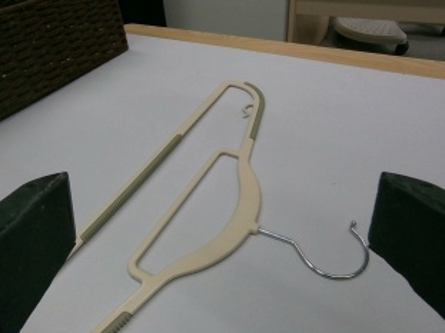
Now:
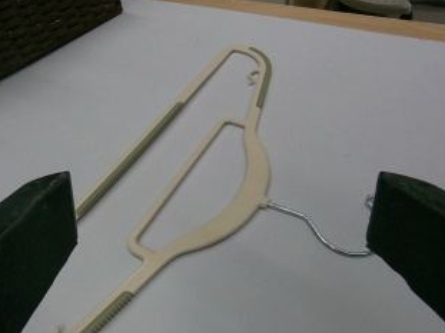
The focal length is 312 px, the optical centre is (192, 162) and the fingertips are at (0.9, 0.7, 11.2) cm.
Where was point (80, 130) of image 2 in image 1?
[86, 160]
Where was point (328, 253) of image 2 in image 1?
[313, 276]
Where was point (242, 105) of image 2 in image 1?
[236, 136]
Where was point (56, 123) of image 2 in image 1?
[64, 154]
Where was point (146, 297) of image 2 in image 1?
[144, 317]
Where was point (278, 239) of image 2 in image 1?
[267, 263]
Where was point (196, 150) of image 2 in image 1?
[193, 179]
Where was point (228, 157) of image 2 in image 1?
[222, 186]
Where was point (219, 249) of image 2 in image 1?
[213, 272]
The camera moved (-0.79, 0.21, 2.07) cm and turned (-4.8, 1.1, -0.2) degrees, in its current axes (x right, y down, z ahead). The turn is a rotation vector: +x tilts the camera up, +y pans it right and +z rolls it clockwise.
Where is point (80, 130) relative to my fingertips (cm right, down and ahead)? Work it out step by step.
Same point in image 1: (86, 160)
Lens distortion: small
With the camera's turn undone = (86, 160) rotated by (4.8, -1.1, 0.2) degrees = (79, 133)
Disparity in y = 133 - 130 = 3 px, too small to triangulate
Estimated depth ≈ 31.1 cm
Right of the camera = (x - centre x) × depth / focal length = (80 - 192) × 31.1 / 312 = -11.2 cm
Down from the camera = (y - centre y) × depth / focal length = (130 - 162) × 31.1 / 312 = -3.2 cm
From the fingertips = (right, down, depth) - fingertips = (-11.2, -3.2, 31.1) - (0.9, 0.7, 11.2) = (-12.1, -3.9, 19.9) cm
Between the fingers? no
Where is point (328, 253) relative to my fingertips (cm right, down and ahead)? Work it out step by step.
Same point in image 1: (313, 276)
Lens distortion: small
With the camera's turn undone = (313, 276) rotated by (4.8, -1.1, 0.2) degrees = (303, 247)
Disparity in x = 303 - 328 = -25 px
Pixels from centre = 303 - 192 = 111 px
Depth = (focal length × move right - pixels from centre × move ahead) / disparity = (312 × (-0.79) - 111 × 2.07) / (-25) = (-246.48 - 229.77) / (-25) = -476.25 / (-25) = 19.1 cm
Right of the camera = (x - centre x) × depth / focal length = (328 - 192) × 19.1 / 312 = 8.3 cm
Down from the camera = (y - centre y) × depth / focal length = (253 - 162) × 19.1 / 312 = 5.6 cm
From the fingertips = (right, down, depth) - fingertips = (8.3, 5.6, 19.1) - (0.9, 0.7, 11.2) = (7.4, 4.9, 7.9) cm
Between the fingers? no
